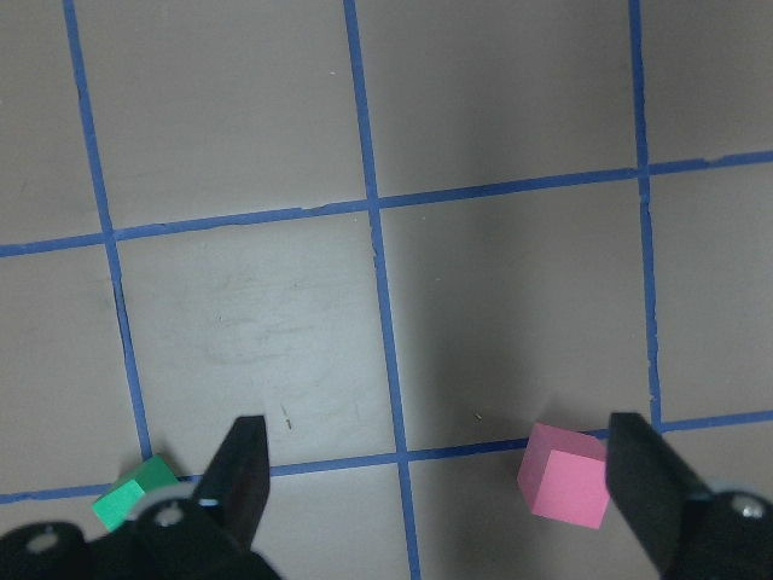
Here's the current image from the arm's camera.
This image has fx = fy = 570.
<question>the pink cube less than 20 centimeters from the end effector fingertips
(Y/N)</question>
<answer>N</answer>
